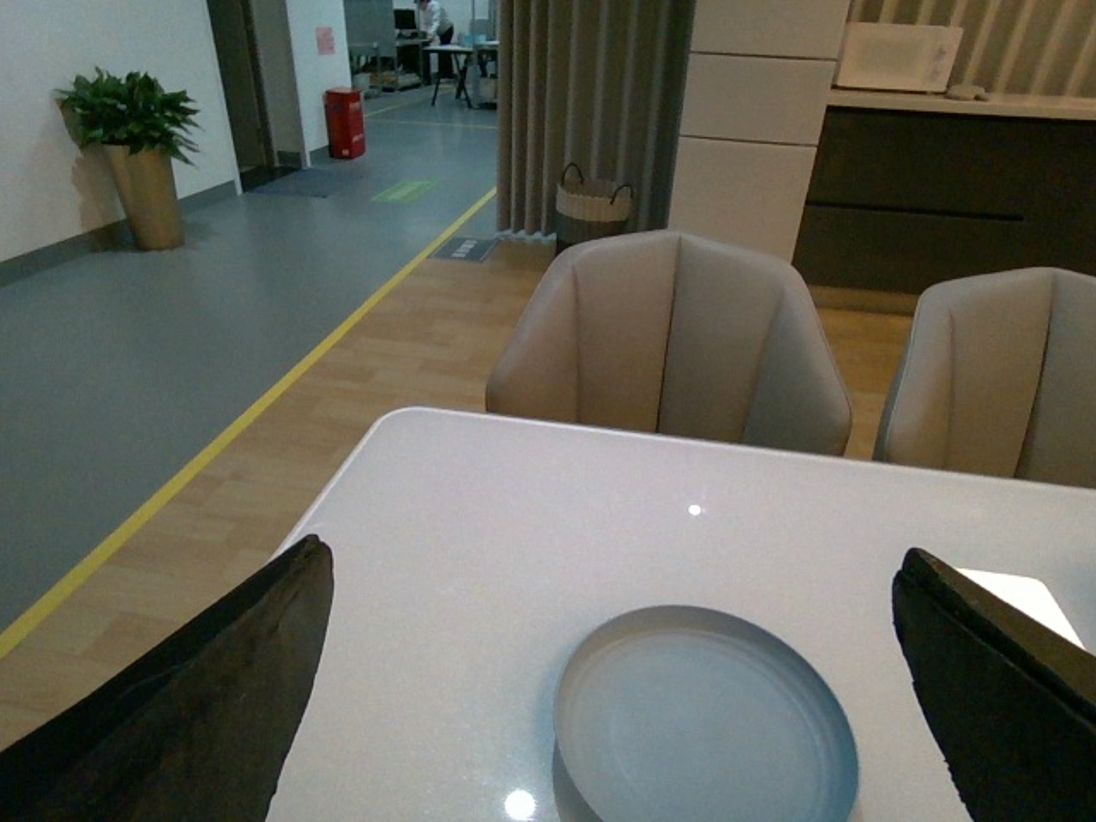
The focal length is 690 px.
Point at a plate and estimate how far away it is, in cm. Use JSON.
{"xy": [706, 721], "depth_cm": 47.7}
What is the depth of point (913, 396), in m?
0.866
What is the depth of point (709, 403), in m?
0.932
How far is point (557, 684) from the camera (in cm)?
48.3
